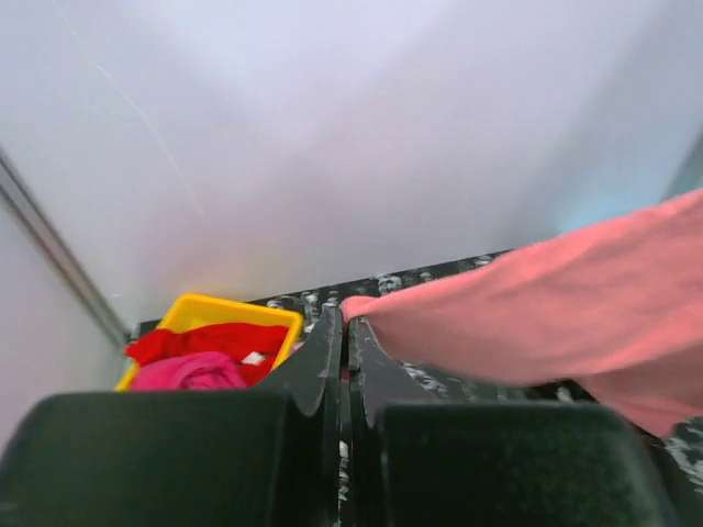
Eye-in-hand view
The camera sees the spot at <212, 112> at a depth of 592 millimeters.
The camera sees the spot at <470, 114> at a depth of 690 millimeters.
Comparing the spot at <669, 133> and the spot at <666, 485>, the smaller distance from the camera belongs to the spot at <666, 485>.
